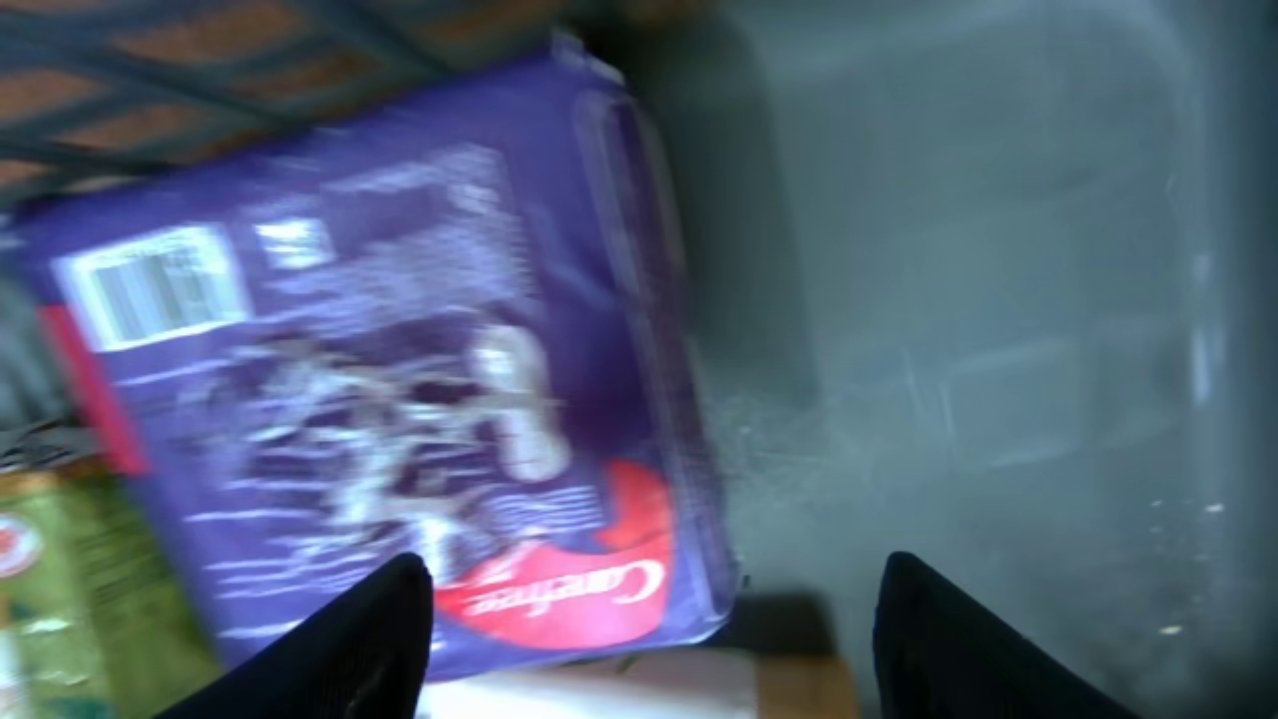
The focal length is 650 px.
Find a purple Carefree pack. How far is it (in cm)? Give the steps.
Pixel: (400, 360)
Opposite edges: (309, 133), (491, 670)
Size in the image = √((491 − 309)² + (670 − 133)²) = 567 px
Real size ≈ 11.4 cm
Distance = focal length × real size / size in the image = 650 × 11.4 / 567 = 13.1 cm
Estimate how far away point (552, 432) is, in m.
0.12
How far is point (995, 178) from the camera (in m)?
0.16
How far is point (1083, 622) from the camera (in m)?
0.19
